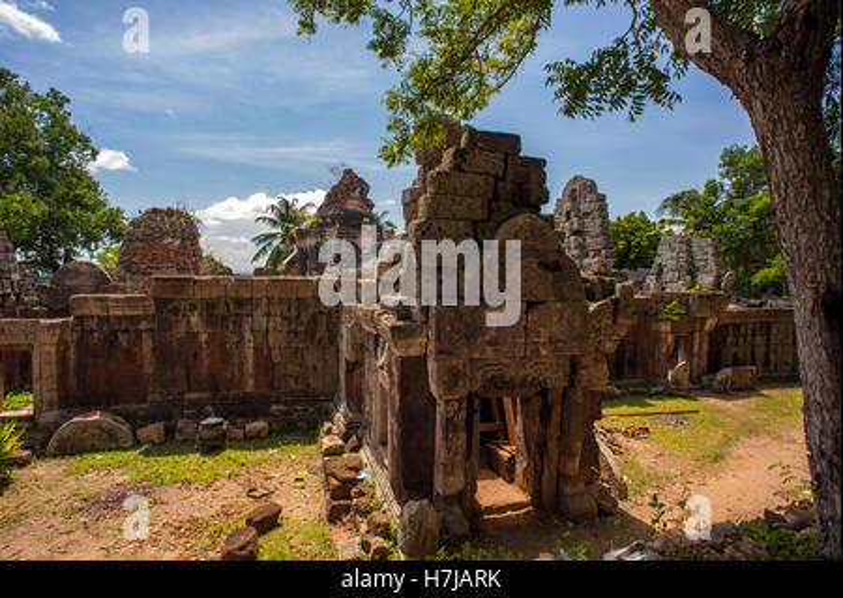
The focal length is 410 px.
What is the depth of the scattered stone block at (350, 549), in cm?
452.0
